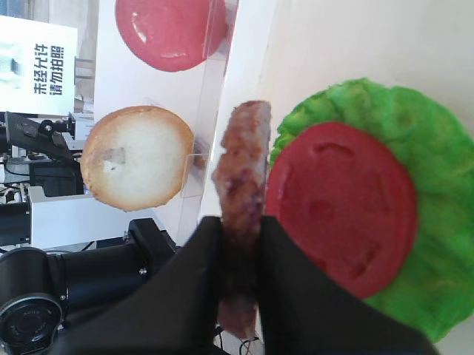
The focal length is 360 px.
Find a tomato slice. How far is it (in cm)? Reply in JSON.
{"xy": [339, 207], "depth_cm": 16.4}
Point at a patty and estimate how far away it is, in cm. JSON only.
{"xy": [242, 171], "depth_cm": 10.8}
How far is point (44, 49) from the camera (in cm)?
250.7
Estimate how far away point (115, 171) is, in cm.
29.5
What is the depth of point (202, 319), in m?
0.073
